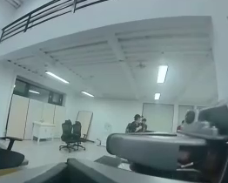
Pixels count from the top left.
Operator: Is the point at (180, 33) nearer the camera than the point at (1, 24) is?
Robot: Yes.
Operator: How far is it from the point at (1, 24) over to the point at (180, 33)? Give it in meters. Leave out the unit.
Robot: 4.72
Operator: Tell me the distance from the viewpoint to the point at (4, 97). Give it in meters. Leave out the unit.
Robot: 3.11
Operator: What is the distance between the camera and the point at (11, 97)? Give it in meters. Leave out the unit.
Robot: 3.33
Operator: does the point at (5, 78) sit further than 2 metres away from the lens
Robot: Yes.
